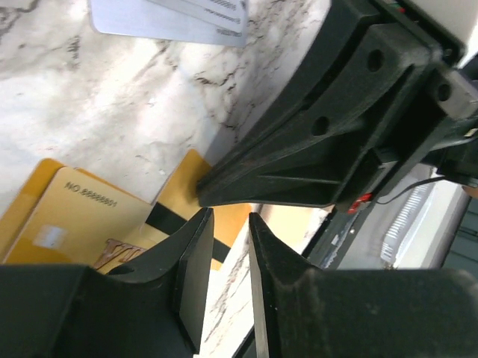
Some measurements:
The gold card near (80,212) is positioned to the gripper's left.
